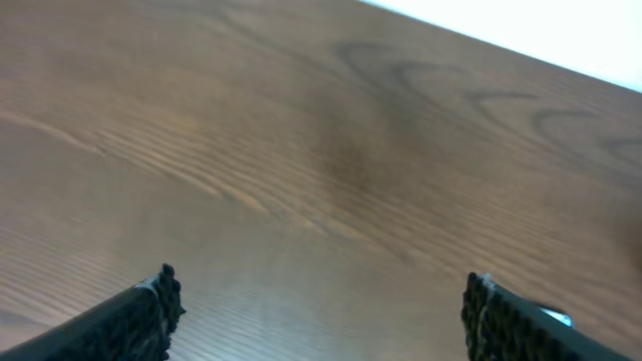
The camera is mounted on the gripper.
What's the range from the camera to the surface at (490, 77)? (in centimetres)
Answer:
It's roughly 46.6 cm from the lens.
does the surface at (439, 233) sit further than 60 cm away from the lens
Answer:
no
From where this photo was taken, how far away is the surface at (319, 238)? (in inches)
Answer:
I'd estimate 15.2 in.
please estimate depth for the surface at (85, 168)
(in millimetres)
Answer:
The surface at (85, 168) sits about 391 mm away.
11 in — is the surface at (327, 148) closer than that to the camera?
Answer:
no
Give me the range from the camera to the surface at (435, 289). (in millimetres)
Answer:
About 377 mm from the camera.
